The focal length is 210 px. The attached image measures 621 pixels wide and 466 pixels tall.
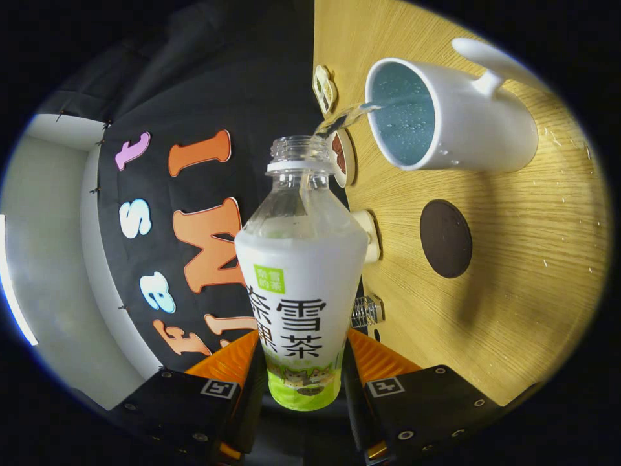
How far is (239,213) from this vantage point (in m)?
0.684

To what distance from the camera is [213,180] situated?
26.22 inches

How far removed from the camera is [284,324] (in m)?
0.083

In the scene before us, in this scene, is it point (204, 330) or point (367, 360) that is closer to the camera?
point (367, 360)

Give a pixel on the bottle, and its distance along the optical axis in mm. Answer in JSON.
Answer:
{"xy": [301, 271], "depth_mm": 74}

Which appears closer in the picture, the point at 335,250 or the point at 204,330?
the point at 335,250

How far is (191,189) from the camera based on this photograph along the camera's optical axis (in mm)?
667

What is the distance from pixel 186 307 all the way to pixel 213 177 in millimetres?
614

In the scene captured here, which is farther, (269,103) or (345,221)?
(269,103)

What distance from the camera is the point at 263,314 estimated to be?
0.284 feet

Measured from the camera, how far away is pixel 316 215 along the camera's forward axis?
0.262ft

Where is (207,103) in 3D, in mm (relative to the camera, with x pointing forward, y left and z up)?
(620, 406, 606)

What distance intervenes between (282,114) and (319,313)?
77.7 centimetres

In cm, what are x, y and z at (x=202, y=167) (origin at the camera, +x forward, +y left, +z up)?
(65.8, 38.5, 27.2)

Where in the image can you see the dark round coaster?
[446, 238]

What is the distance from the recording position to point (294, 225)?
0.252 ft

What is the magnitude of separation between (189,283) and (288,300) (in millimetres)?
808

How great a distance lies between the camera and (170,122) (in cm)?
62.3

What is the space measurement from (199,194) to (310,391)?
74.7cm

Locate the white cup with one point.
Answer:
(447, 117)

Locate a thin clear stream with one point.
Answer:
[352,117]
